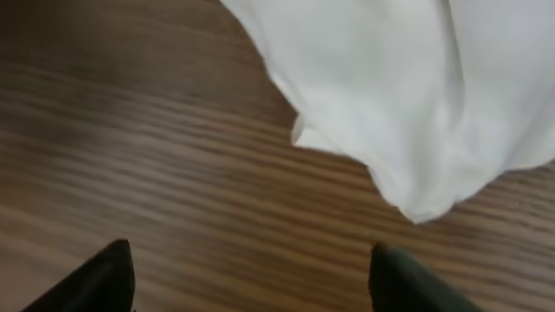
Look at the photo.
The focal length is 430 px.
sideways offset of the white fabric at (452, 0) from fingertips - Right 64 millimeters.
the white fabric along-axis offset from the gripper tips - 72 millimeters.
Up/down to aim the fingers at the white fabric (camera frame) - Up.
